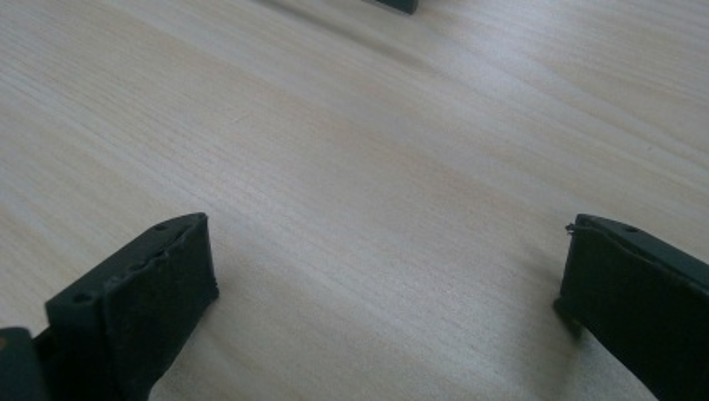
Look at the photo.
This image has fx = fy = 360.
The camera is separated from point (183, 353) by 0.089m.
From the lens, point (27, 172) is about 0.112m away.
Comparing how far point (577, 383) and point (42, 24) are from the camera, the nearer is point (577, 383).
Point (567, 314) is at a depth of 0.094m.
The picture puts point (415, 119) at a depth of 0.123m.
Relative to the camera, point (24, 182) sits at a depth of 0.110m.
